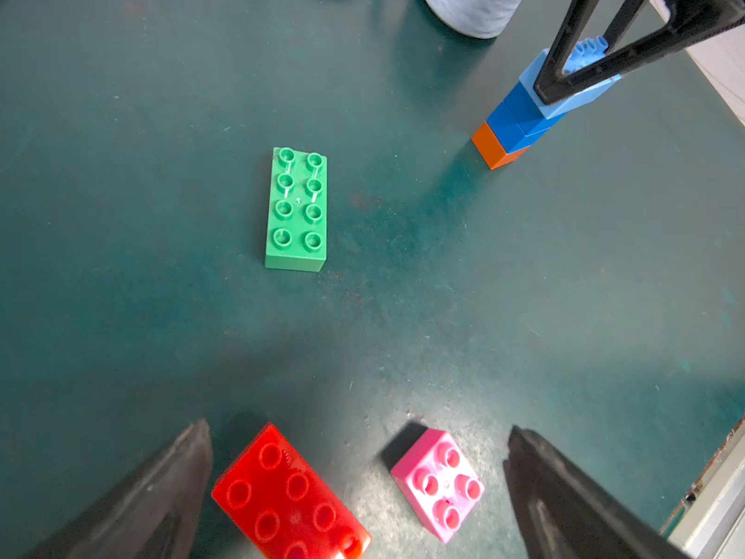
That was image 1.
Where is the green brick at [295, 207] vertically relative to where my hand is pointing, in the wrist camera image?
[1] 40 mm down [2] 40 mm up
2
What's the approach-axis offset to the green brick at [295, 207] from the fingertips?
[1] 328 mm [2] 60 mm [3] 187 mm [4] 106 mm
4
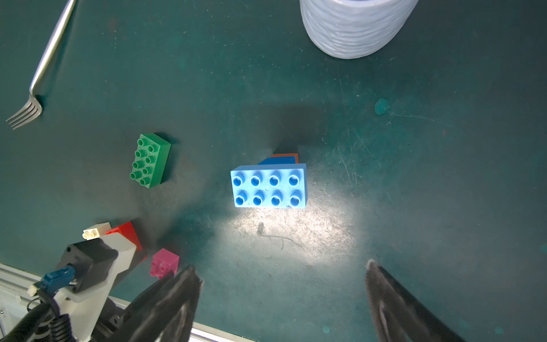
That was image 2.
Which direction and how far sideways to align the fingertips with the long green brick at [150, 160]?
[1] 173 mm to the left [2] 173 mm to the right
1
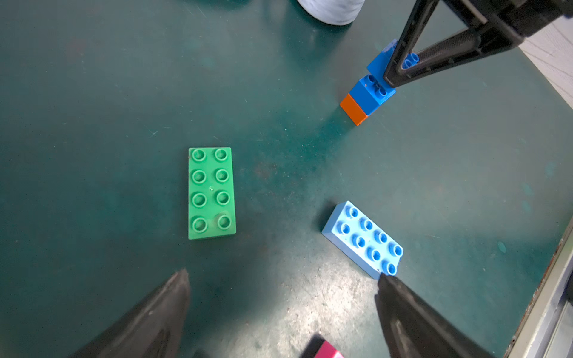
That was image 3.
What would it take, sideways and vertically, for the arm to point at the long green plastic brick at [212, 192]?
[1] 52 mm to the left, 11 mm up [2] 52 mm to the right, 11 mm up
1
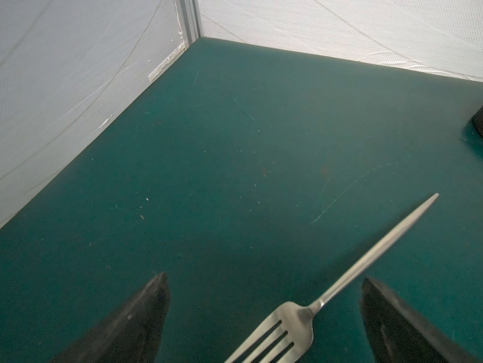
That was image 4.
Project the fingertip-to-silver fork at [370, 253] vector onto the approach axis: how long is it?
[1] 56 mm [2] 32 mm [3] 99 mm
1
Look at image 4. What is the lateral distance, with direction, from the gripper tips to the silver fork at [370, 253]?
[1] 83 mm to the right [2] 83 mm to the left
1
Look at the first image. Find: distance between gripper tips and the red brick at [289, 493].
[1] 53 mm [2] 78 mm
1
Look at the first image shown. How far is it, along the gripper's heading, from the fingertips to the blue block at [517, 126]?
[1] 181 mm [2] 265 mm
1
